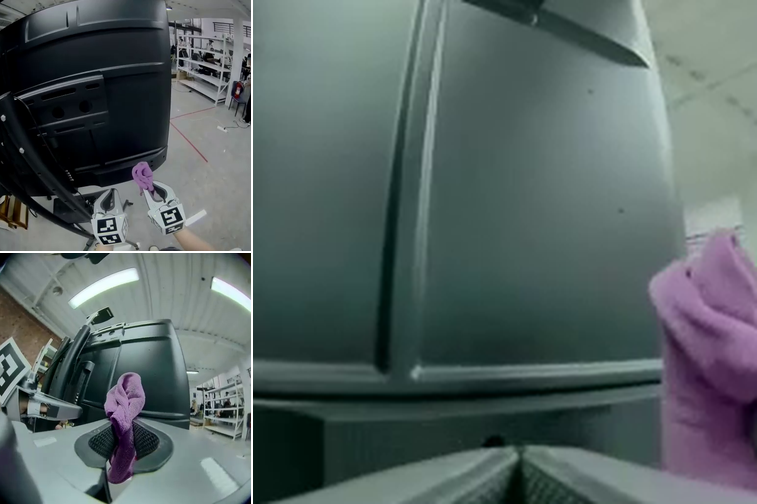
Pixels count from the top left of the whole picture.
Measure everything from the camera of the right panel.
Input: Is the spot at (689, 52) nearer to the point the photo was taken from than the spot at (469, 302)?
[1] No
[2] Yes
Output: [1] No
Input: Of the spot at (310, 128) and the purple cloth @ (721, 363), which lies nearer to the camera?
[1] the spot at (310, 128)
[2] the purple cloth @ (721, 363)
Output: [2] the purple cloth @ (721, 363)
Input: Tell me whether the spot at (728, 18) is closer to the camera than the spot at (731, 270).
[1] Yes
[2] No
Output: [2] No
